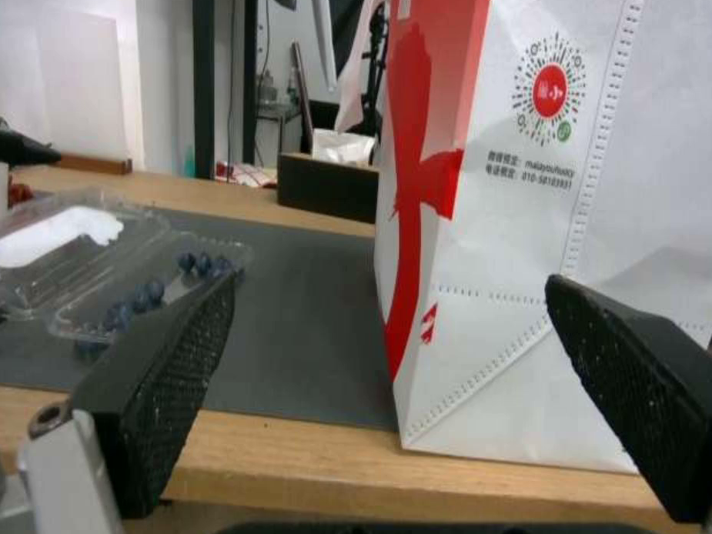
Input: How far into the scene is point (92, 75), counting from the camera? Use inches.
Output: Roughly 29.0 inches
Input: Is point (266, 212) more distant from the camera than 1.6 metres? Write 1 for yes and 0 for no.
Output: 0
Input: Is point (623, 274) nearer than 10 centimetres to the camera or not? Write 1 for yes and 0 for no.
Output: 0
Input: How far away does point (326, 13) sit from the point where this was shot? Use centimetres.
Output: Roughly 122.4 centimetres
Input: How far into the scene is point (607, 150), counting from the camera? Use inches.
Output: Roughly 8.4 inches
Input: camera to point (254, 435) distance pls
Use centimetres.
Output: Roughly 25.9 centimetres
